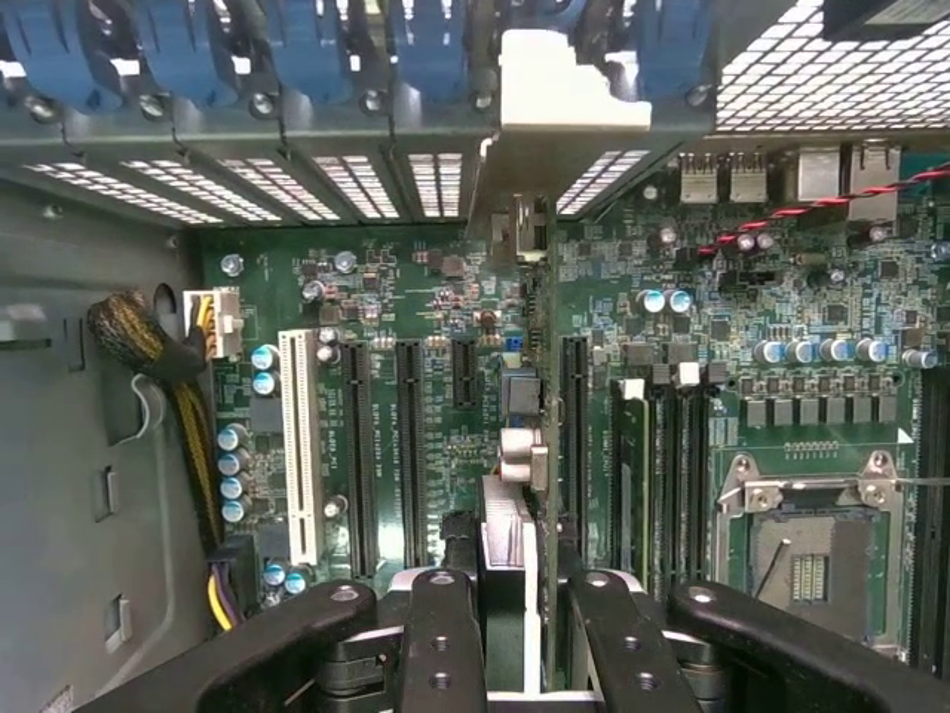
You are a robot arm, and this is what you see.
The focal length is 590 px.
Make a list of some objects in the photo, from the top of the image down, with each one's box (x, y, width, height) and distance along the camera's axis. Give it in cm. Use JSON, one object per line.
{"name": "blue plastic clip", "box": [1, 0, 122, 114], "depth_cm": 9.4}
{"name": "blue plastic clip", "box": [134, 0, 104, 108], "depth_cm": 9.3}
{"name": "blue plastic clip", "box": [389, 0, 79, 102], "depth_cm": 9.6}
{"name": "blue plastic clip", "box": [266, 0, 87, 104], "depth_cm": 9.5}
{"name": "blue plastic clip", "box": [628, 0, 82, 101], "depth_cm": 9.8}
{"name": "green motherboard", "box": [197, 192, 753, 466], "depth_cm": 22.1}
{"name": "black yellow cable bundle", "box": [88, 291, 135, 262], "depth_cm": 15.0}
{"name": "black yellow cable bundle", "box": [206, 563, 39, 68], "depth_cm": 19.5}

